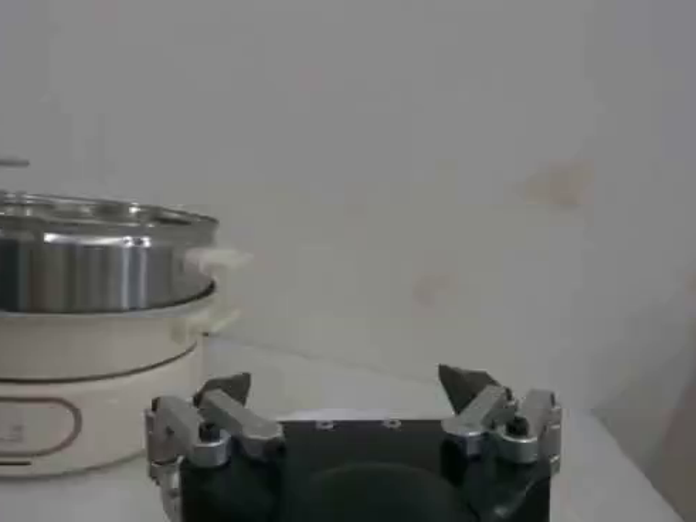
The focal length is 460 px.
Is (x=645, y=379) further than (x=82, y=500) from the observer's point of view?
Yes

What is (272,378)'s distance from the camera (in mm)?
659

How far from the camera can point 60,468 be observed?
1.232 ft

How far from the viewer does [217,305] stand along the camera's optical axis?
47.8cm

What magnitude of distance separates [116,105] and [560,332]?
801 millimetres

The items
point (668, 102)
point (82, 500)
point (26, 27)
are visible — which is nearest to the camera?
point (82, 500)

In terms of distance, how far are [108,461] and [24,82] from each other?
0.723m

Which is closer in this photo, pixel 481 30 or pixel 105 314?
pixel 105 314

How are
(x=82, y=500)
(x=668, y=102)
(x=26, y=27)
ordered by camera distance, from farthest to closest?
(x=26, y=27)
(x=668, y=102)
(x=82, y=500)

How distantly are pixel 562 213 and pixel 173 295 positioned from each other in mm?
541

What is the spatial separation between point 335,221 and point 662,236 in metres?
0.463

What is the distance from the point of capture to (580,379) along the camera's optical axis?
0.702 meters

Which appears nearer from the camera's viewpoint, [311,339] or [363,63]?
[363,63]

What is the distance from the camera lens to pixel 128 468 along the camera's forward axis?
0.407 m

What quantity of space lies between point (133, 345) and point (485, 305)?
508mm

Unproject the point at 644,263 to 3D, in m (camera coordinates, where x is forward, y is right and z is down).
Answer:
(0.664, 0.415, 0.003)

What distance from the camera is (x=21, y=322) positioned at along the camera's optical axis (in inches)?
13.56

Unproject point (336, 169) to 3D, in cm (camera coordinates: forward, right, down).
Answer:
(72.3, -1.9, -14.2)

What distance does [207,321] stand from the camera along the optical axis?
44.4cm

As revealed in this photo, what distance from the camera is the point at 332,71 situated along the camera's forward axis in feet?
2.311

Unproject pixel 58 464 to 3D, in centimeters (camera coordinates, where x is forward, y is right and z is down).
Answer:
(37.4, -24.6, 17.2)

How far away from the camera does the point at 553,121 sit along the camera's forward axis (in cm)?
66.1

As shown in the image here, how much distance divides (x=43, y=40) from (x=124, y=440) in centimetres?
73.0
